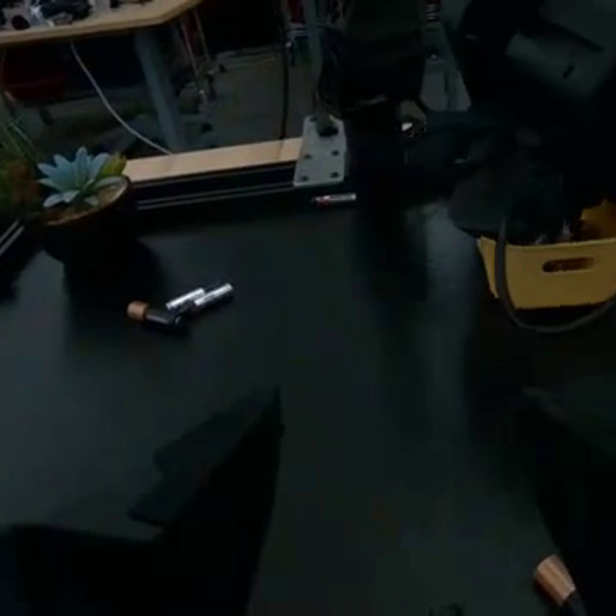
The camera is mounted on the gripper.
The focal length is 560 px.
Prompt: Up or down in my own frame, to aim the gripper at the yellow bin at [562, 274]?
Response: down

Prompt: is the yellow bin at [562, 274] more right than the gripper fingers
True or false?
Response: true

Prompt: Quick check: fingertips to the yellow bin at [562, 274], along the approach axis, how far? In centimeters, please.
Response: 24.6

